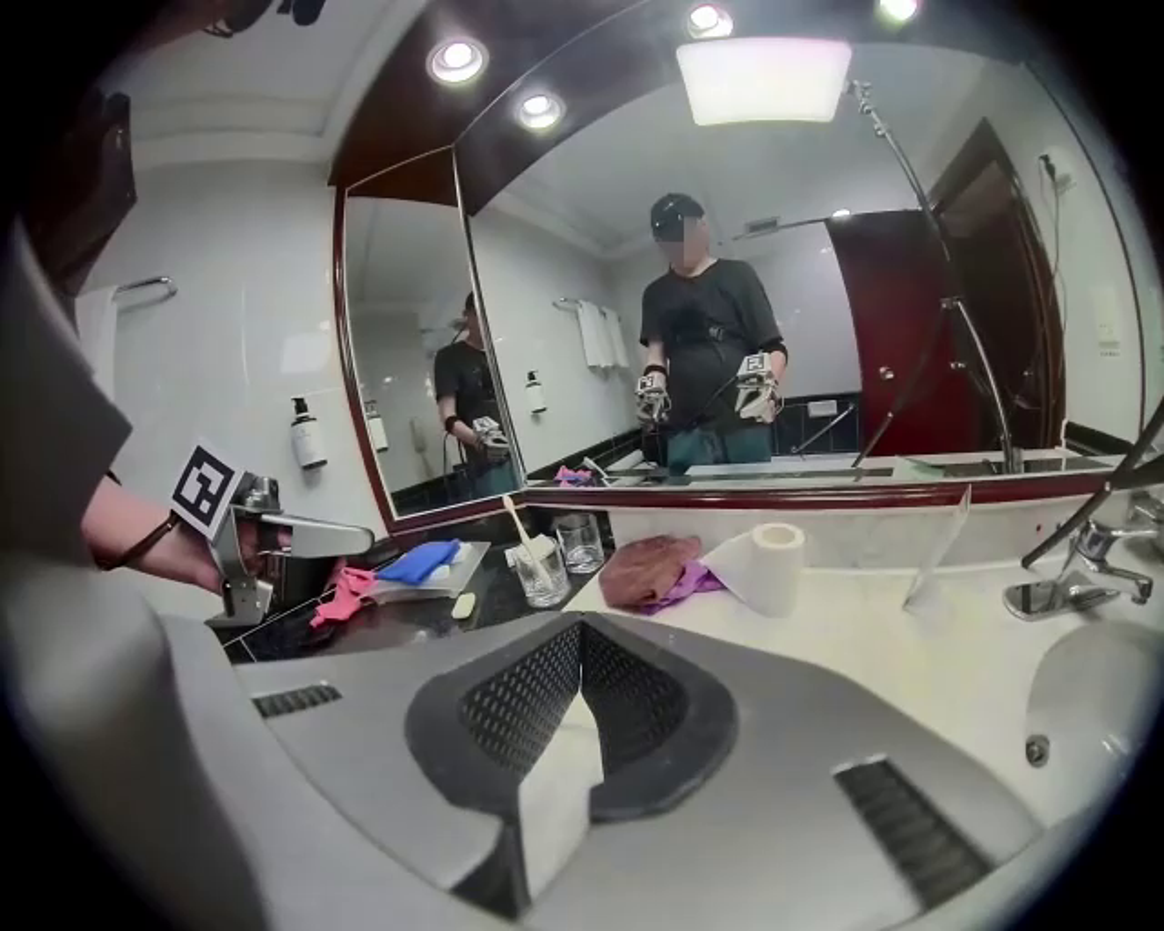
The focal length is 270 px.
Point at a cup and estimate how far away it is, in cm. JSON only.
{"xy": [539, 597], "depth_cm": 41.9}
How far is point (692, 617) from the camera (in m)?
0.331
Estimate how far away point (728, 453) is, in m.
0.939
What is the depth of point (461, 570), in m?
0.520
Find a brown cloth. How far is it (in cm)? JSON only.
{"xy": [644, 570], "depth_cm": 39.8}
